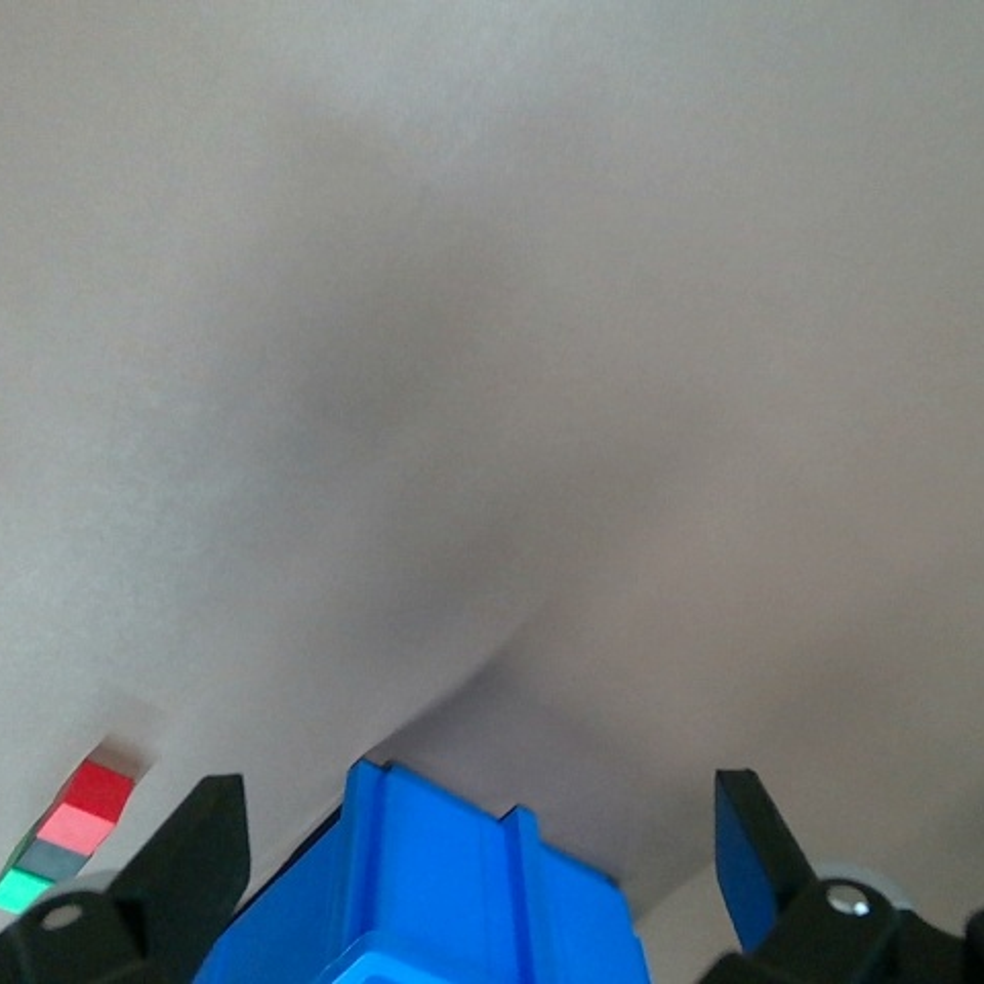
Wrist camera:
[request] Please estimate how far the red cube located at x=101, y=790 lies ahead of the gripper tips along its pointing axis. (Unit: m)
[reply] About 0.314 m.
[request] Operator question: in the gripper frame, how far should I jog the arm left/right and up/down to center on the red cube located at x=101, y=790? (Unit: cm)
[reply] Left: 25.7 cm and down: 16.2 cm.
